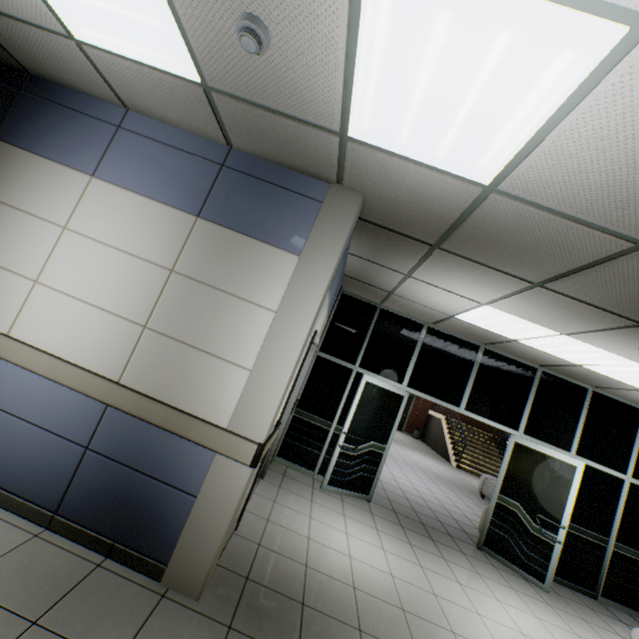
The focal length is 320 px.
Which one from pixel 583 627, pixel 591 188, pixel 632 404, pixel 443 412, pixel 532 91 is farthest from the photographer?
pixel 443 412

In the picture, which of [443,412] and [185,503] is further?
[443,412]

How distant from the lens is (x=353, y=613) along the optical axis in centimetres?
274

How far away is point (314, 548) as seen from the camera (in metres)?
3.45

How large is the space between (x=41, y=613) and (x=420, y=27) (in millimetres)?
3490

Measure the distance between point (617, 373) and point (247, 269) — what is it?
5.27m

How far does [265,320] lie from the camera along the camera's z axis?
2.55 metres

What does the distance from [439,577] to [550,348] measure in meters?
3.37

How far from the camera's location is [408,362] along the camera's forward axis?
5.80 m

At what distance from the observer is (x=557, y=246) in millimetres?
2316

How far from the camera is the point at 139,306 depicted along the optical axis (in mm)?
2578

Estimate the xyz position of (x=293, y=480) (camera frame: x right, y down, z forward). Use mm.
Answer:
(-418, 2545, 5043)

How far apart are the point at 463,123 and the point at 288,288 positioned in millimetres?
1549

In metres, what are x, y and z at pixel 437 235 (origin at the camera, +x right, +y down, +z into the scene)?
(1.04, -0.74, 2.81)

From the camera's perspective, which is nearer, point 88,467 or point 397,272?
point 88,467

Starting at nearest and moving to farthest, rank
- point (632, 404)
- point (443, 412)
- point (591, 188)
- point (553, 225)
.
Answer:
point (591, 188), point (553, 225), point (632, 404), point (443, 412)

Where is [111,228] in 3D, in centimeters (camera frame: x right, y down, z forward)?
(-174, -76, 267)

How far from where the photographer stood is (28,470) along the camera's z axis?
7.91ft

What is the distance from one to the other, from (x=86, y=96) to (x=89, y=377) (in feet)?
8.17

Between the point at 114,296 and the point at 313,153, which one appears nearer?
the point at 313,153

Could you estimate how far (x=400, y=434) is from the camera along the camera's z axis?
1666cm

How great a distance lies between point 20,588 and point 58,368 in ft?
4.46

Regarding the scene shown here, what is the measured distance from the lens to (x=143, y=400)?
7.95 feet
